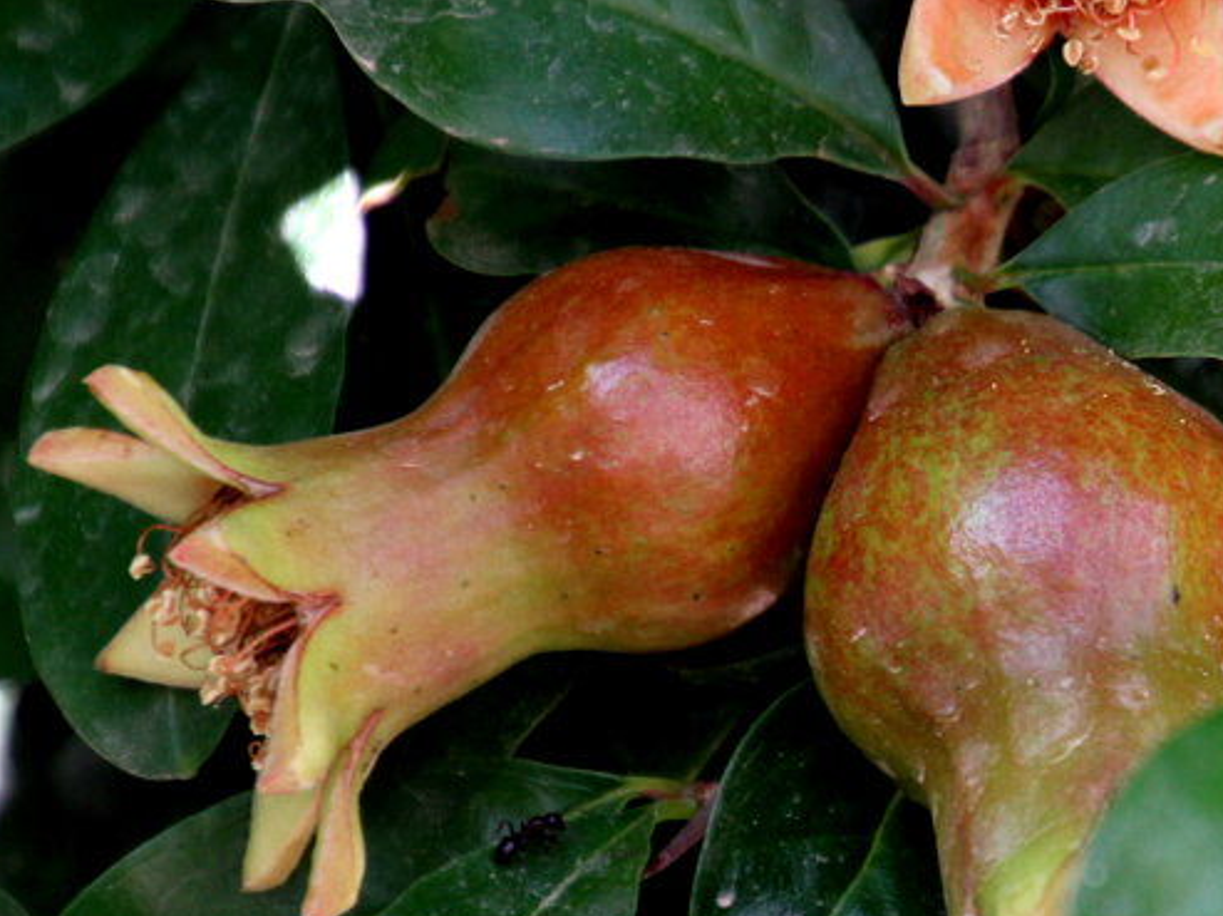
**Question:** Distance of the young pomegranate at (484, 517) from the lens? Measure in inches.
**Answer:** Approximately 9.6in

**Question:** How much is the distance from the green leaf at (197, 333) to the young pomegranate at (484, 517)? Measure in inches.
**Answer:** Approximately 1.5in

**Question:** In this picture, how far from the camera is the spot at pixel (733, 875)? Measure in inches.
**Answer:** Approximately 9.9in

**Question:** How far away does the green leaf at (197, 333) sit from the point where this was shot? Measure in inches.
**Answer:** Approximately 10.6in

